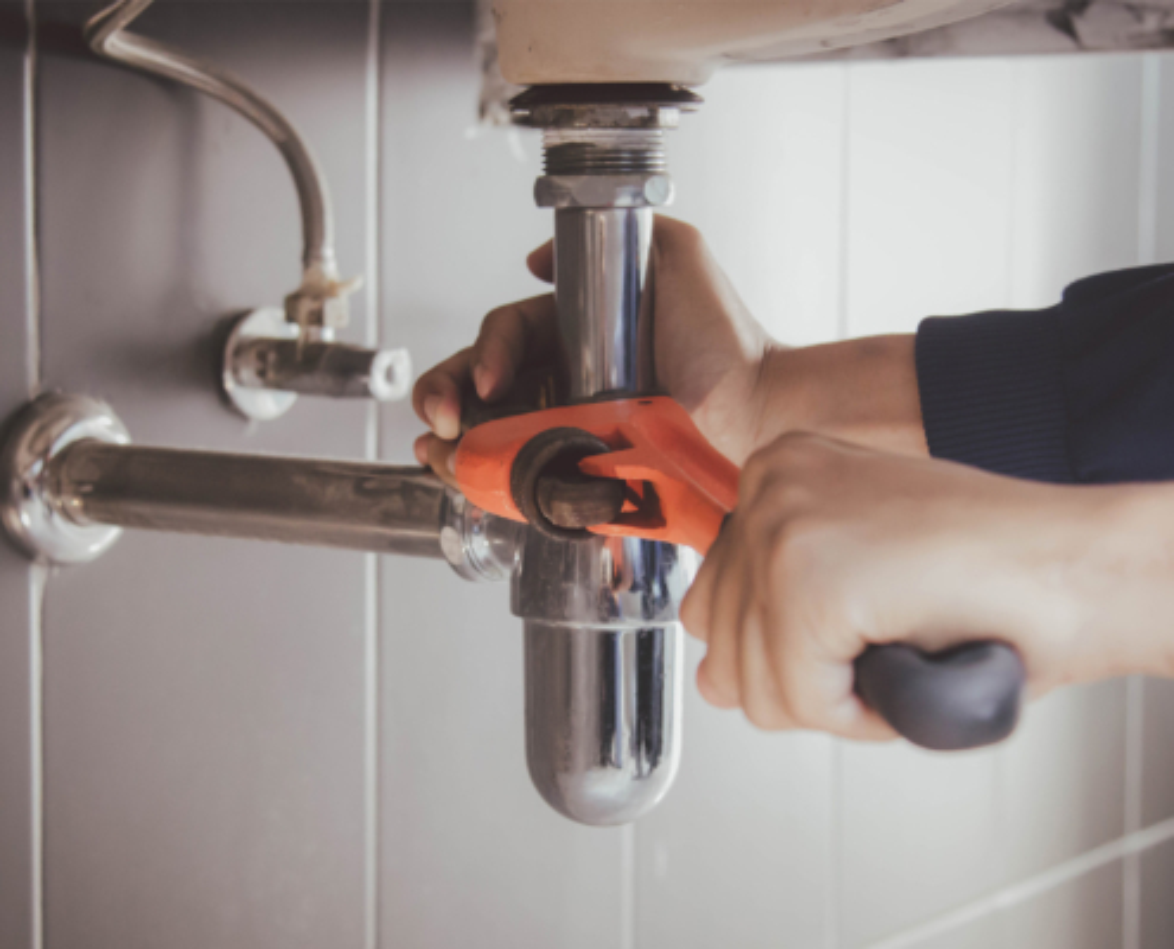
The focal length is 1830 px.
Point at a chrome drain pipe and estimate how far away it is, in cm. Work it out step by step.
Pixel: (605, 577)
Edge pixels: (598, 819), (605, 86)
Size in the image = √((605 − 598)² + (819 − 86)²) = 733 px
Actual size ≈ 24.8 cm
Depth = focal length × actual size ÷ size in the image = 1830 × 24.8 ÷ 733 = 61.9 cm
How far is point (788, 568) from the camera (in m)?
0.502
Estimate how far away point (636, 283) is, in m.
0.632
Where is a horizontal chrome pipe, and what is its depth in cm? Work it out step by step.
Pixel: (252, 499)
Edge pixels: (53, 480), (437, 513)
Size in the image = √((437 − 53)² + (513 − 480)²) = 385 px
Actual size ≈ 14.8 cm
Depth = focal length × actual size ÷ size in the image = 1830 × 14.8 ÷ 385 = 70.3 cm
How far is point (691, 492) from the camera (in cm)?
56.8
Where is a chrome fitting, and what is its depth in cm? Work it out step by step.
Pixel: (304, 366)
Edge pixels: (224, 361), (411, 376)
Size in the image = √((411 − 224)² + (376 − 361)²) = 188 px
Actual size ≈ 8.8 cm
Depth = focal length × actual size ÷ size in the image = 1830 × 8.8 ÷ 188 = 85.7 cm
